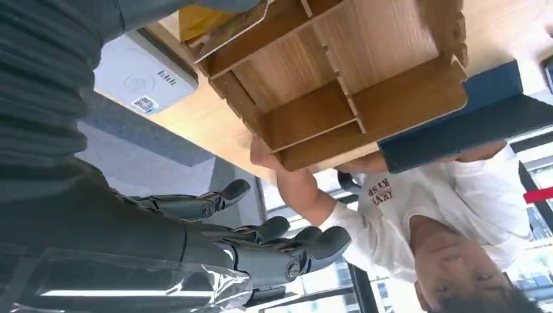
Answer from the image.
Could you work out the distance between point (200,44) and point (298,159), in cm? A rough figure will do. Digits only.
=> 16
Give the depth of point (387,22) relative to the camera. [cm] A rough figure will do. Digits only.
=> 27
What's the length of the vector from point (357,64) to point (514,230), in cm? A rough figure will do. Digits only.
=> 59
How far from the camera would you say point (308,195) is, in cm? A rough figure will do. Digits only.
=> 74
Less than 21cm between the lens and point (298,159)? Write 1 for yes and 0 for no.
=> 0
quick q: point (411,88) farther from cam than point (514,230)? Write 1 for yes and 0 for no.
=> 0
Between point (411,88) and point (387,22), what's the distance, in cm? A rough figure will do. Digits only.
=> 7
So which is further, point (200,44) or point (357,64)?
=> point (357,64)
